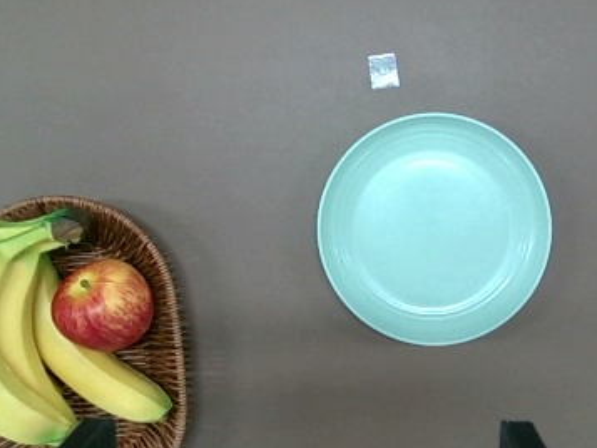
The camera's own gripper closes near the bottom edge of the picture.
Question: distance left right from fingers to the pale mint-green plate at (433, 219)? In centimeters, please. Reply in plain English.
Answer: The horizontal offset in the image from the tool tip to the pale mint-green plate at (433, 219) is 8.1 cm right.

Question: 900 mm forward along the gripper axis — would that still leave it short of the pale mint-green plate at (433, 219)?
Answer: no

